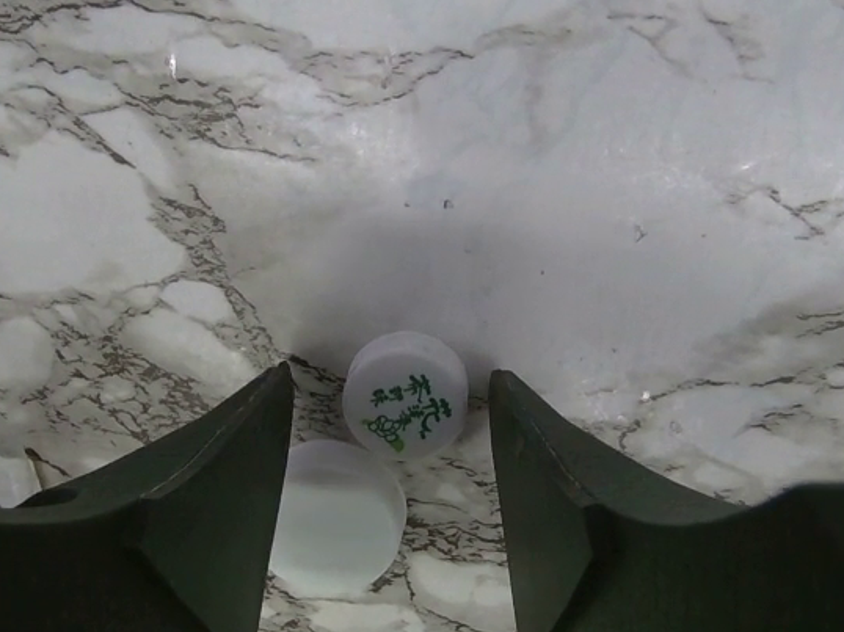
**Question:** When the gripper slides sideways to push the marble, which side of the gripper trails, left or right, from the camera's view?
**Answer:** Left.

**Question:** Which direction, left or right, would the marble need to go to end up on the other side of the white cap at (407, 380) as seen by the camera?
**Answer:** Left.

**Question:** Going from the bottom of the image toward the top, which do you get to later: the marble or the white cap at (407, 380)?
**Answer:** The marble.

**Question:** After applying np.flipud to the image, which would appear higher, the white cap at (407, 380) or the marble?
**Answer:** The white cap.

